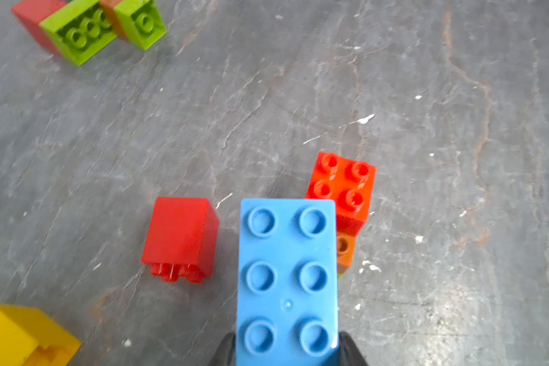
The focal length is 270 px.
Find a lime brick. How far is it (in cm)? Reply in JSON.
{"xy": [137, 12], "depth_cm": 24.4}
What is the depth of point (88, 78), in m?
0.246
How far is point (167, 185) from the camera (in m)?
0.202
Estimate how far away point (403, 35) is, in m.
0.272
